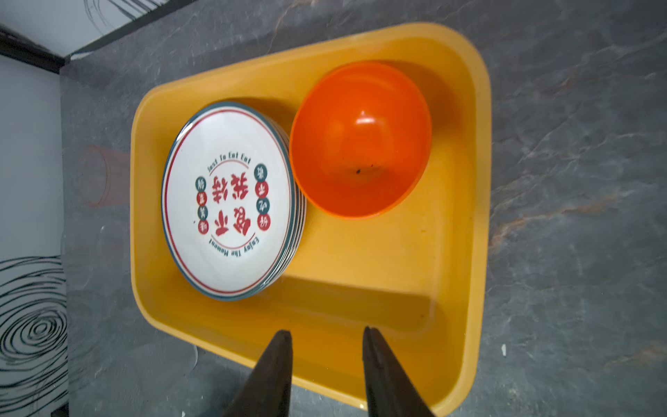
Q1. Given the spot at (516, 294) and the spot at (161, 98), return the one farther from the camera.
A1. the spot at (161, 98)

Q2. Given the spot at (307, 315) and the spot at (412, 129), return the one farther from the camera.
A2. the spot at (307, 315)

Q3. Given the spot at (587, 202) and the spot at (80, 52), return the one farther from the camera.
A3. the spot at (80, 52)

Q4. Quick check: how far is the spot at (80, 52) from the spot at (516, 294), in cm? A rough figure will do. Say it as you would aloud.
A4. eighty-one centimetres

